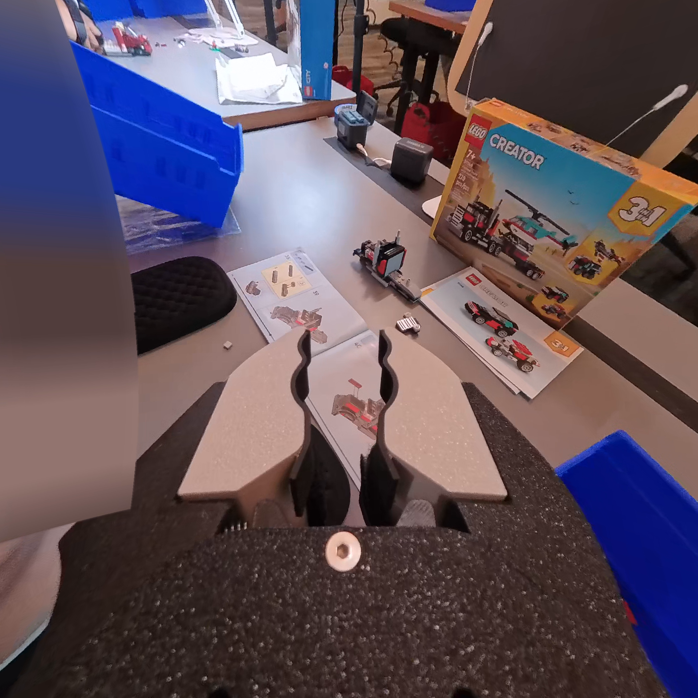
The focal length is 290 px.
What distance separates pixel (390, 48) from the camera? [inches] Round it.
About 149 in
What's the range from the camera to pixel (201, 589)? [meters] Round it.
About 0.05 m
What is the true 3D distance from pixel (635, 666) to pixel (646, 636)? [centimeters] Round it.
About 34 cm
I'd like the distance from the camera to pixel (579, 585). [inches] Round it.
About 2 in
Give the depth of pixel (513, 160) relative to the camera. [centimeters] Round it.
About 36 cm
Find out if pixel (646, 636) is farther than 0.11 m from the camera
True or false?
True
